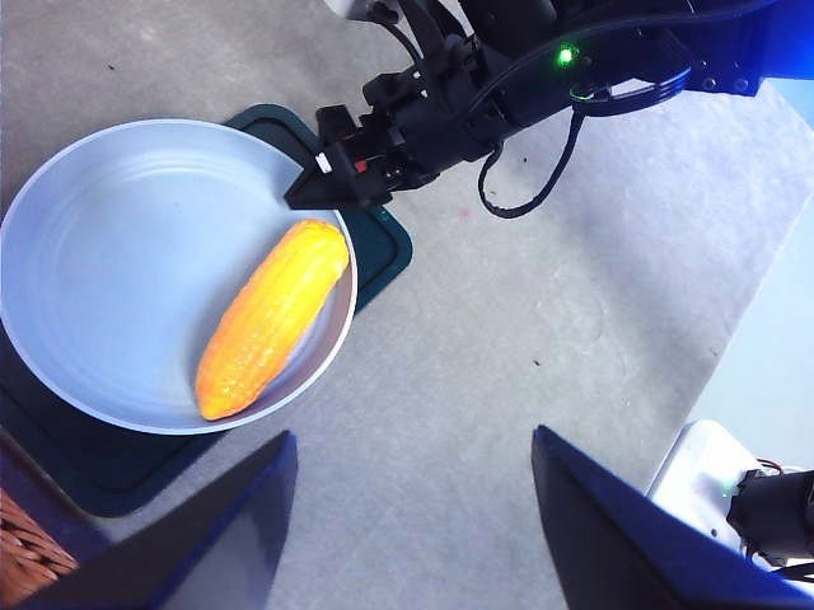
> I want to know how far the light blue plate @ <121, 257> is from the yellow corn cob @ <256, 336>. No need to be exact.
About 4 inches.
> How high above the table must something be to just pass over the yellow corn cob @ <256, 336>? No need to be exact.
About 2 inches.
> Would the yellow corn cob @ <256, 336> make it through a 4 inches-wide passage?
Yep.
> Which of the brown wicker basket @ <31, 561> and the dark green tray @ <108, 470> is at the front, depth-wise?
The brown wicker basket.
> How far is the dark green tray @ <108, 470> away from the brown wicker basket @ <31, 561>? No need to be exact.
About 3 inches.
